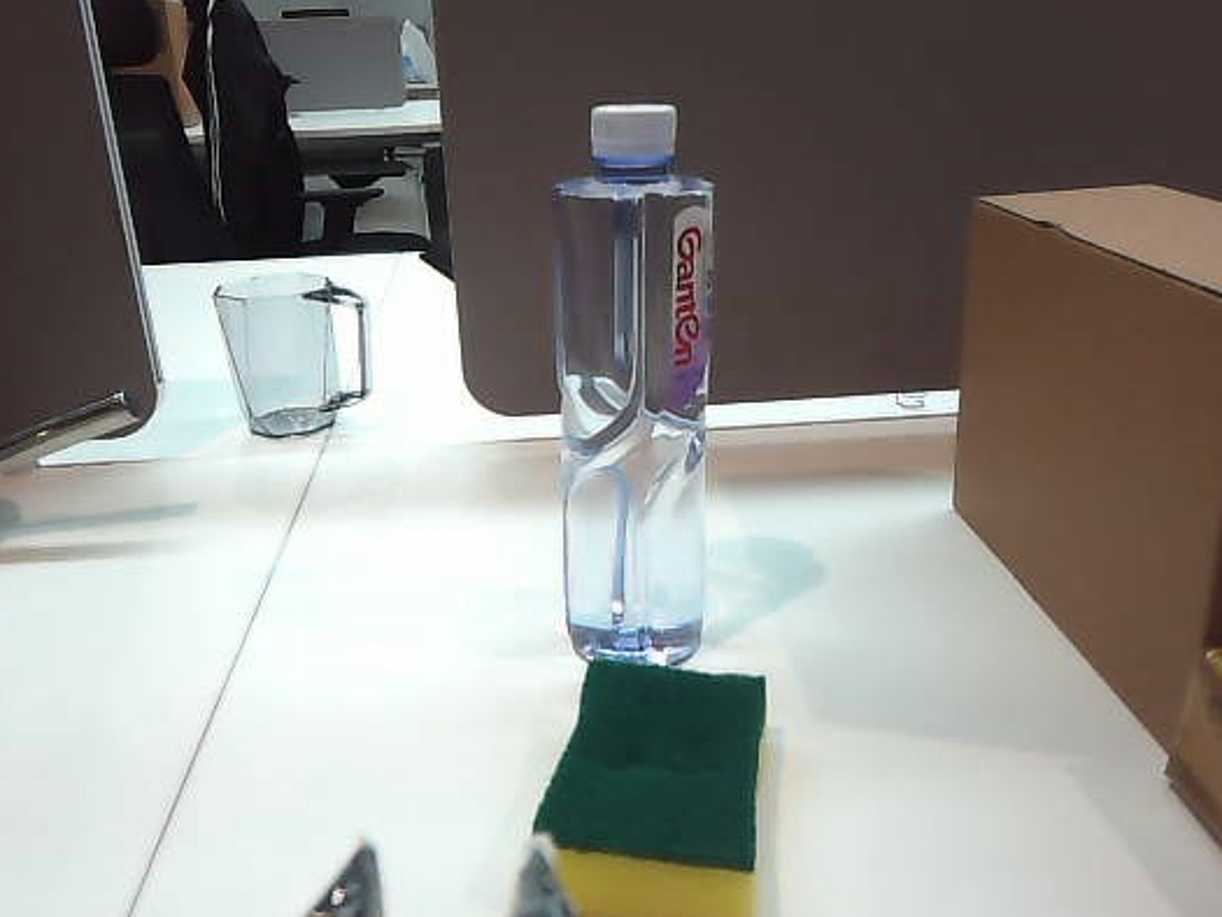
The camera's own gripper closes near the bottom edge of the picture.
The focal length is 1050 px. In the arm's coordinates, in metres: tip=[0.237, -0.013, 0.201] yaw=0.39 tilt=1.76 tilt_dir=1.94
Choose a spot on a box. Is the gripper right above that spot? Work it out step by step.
Box: pixel (1116, 441)
Going straight down, the gripper lands: below the picture
Error right in the picture ≈ 0.222 m
Error up in the picture ≈ 0.320 m
Picture right, in the arm's axes = (cos(yaw), sin(yaw)) = (cos(0.39), sin(0.39)) = (0.925, 0.380)
Picture up, in the arm's axes = (-sin(yaw), cos(yaw)) = (-0.380, 0.925)
Move = error right * picture right + error up * picture up = 0.222 * (0.925, 0.380) + 0.320 * (-0.380, 0.925) = (0.084, 0.380) m
Target = tip + move = (0.237, -0.013) + (0.084, 0.380) = (0.321, 0.367) m
Length of the move = sqrt(0.084^2 + 0.380^2) = 0.389 m
Lined up (within 0.02 m)? 0.389 >= 0.02, so no
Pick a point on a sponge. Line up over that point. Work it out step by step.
Sponge: pixel (662, 799)
Going straight down, the gripper lands: below the picture
Error right in the picture ≈ 0.033 m
Error up in the picture ≈ 0.216 m
Picture right, in the arm's axes = (cos(yaw), sin(yaw)) = (cos(0.39), sin(0.39)) = (0.925, 0.380)
Picture up, in the arm's axes = (-sin(yaw), cos(yaw)) = (-0.380, 0.925)
Move = error right * picture right + error up * picture up = 0.033 * (0.925, 0.380) + 0.216 * (-0.380, 0.925) = (-0.052, 0.212) m
Target = tip + move = (0.237, -0.013) + (-0.052, 0.212) = (0.185, 0.199) m
Length of the move = sqrt((-0.052)^2 + 0.212^2) = 0.218 m
Already lined up (within 0.02 m)? 0.218 >= 0.02, so no
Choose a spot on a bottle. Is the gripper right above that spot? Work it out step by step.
Bottle: pixel (631, 382)
Going straight down, the gripper lands: below the picture
Error right in the picture ≈ 0.036 m
Error up in the picture ≈ 0.324 m
Picture right, in the arm's axes = (cos(yaw), sin(yaw)) = (cos(0.39), sin(0.39)) = (0.925, 0.380)
Picture up, in the arm's axes = (-sin(yaw), cos(yaw)) = (-0.380, 0.925)
Move = error right * picture right + error up * picture up = 0.036 * (0.925, 0.380) + 0.324 * (-0.380, 0.925) = (-0.090, 0.313) m
Target = tip + move = (0.237, -0.013) + (-0.090, 0.313) = (0.147, 0.300) m
Length of the move = sqrt((-0.090)^2 + 0.313^2) = 0.326 m
Lined up (within 0.02 m)? 0.326 >= 0.02, so no
